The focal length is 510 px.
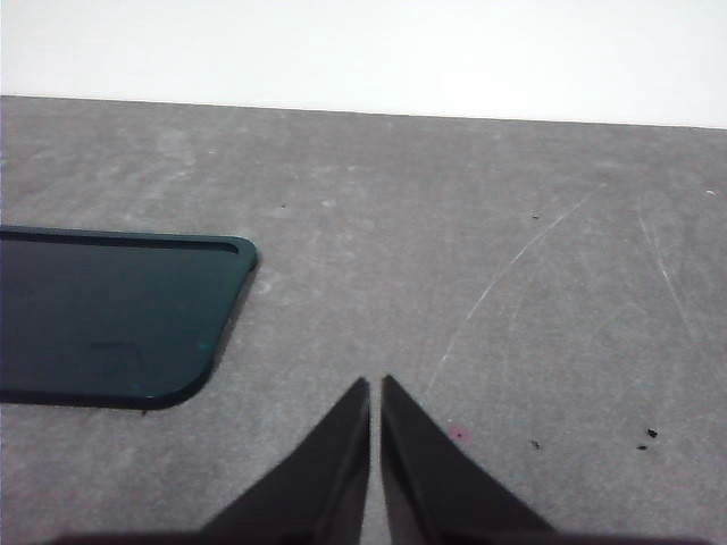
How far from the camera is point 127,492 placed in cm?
22.3

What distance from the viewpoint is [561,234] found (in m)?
0.429

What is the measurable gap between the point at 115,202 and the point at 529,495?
39.8 cm

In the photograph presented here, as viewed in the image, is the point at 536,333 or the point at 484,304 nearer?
the point at 536,333

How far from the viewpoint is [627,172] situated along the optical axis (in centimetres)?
54.8

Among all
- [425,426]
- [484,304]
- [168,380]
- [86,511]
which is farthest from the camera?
[484,304]

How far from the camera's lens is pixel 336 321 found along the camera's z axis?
1.063 ft

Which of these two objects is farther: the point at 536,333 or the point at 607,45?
the point at 607,45

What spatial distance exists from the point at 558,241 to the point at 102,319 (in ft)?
1.107

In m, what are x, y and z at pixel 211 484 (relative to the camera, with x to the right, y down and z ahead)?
(-0.071, 0.094, 0.228)

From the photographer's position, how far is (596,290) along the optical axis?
36.3 cm

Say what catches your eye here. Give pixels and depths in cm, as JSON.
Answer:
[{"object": "black tray", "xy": [102, 312], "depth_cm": 31.7}]

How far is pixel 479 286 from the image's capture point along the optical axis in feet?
1.189

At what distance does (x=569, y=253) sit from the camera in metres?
0.403

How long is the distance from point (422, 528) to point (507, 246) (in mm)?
355

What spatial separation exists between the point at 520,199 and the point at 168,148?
0.373m

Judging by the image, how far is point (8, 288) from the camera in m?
0.334

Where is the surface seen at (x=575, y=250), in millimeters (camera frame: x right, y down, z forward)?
(161, -16, 408)
